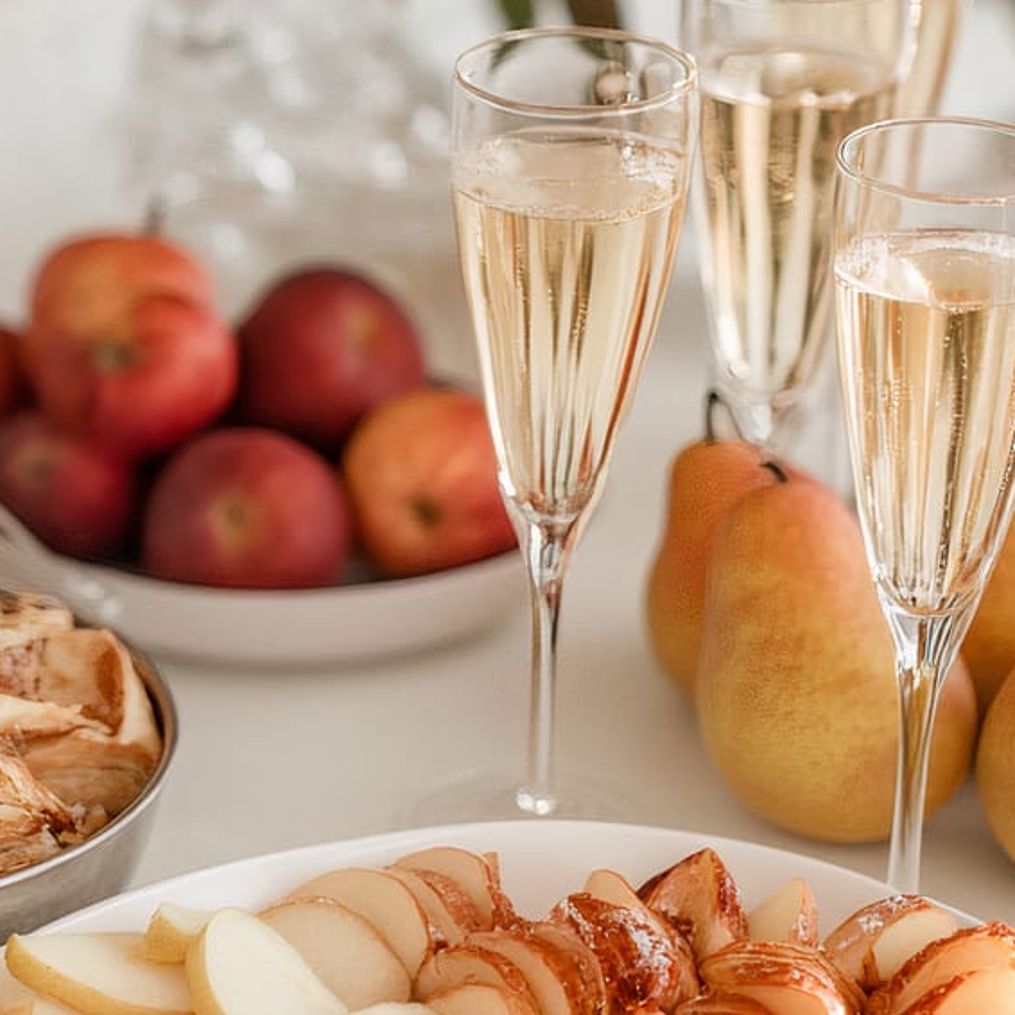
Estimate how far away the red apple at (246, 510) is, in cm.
106.3
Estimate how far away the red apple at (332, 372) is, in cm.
111.2
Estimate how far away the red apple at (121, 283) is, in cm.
111.7
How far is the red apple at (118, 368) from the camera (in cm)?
109.2
